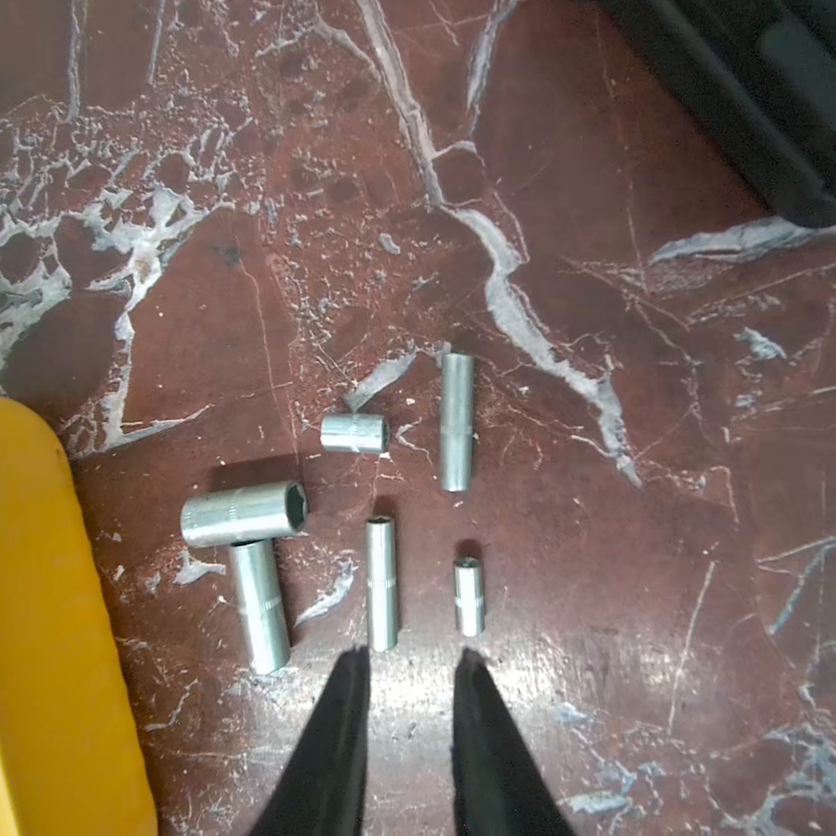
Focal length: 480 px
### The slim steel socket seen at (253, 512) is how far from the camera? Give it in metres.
0.186 m

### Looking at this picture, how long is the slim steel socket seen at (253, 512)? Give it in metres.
0.050 m

